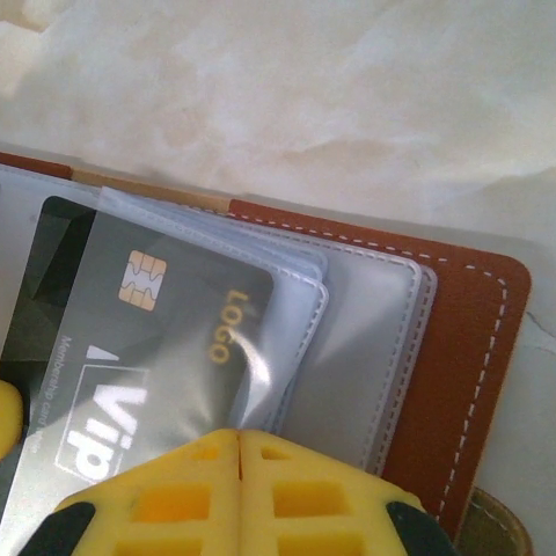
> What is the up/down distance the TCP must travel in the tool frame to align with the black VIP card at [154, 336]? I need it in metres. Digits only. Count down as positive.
-0.020
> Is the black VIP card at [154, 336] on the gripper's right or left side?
left
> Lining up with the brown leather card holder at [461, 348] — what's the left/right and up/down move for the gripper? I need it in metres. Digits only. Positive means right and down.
[0.038, -0.029]
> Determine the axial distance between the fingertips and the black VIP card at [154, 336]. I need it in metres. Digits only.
0.013
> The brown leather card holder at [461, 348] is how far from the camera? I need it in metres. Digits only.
0.077
